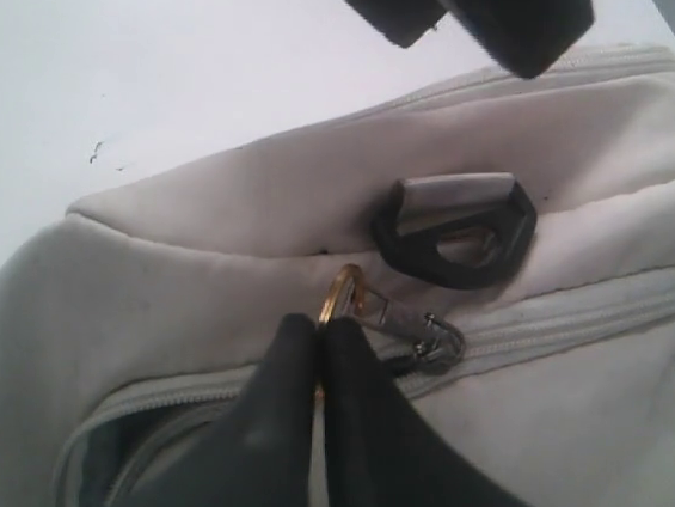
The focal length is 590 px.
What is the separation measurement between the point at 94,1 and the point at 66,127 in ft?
0.312

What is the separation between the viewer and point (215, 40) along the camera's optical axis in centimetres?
37.1

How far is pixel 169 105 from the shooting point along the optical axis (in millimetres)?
346

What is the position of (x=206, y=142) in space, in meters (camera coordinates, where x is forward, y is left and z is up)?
(0.341, 0.077, 0.065)

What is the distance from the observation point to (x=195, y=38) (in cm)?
36.8

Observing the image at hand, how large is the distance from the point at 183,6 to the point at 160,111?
8.4cm

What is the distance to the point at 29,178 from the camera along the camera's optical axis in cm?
31.5

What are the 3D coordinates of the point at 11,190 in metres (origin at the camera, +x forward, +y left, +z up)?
(0.311, 0.173, 0.033)

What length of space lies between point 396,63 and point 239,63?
0.341 ft

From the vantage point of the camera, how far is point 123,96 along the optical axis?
13.52 inches

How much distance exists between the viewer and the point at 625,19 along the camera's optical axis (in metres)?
0.461

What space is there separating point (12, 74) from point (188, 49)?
0.102 meters

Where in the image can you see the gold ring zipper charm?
[341,287]

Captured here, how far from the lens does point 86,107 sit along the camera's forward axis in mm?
337

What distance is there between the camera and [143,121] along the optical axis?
13.35 inches
